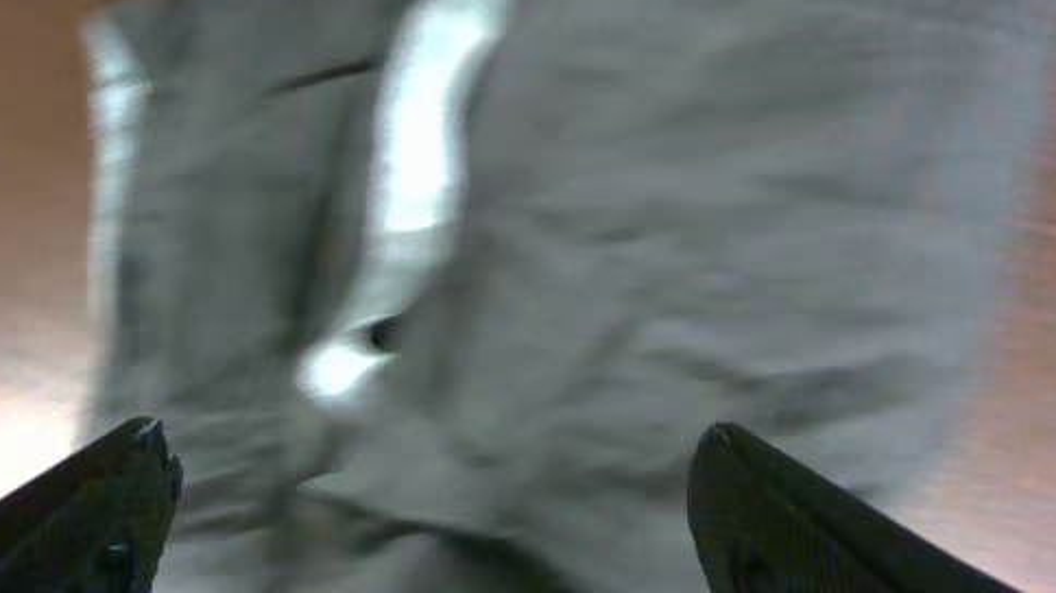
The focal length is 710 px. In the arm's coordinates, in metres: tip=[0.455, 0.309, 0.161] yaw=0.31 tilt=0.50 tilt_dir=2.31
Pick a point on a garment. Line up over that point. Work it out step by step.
Garment: at (764, 90)
Spot straight below the gripper: (534, 305)
Error right in the image ≈ 0.078 m
Error up in the image ≈ 0.075 m
Image right, in the arm's axes = (cos(yaw), sin(yaw)) = (cos(0.31), sin(0.31)) = (0.952, 0.305)
Image up, in the arm's axes = (-sin(yaw), cos(yaw)) = (-0.305, 0.952)
Move = error right · image right + error up · image up = 0.078 · (0.952, 0.305) + 0.075 · (-0.305, 0.952) = (0.051, 0.095) m
Target = tip + move = (0.455, 0.309) + (0.051, 0.095) = (0.506, 0.404) m
Length of the move = √(0.051² + 0.095²) = 0.108 m
Lined up before the move (within 0.02 m)? 0.108 ≥ 0.02, so no
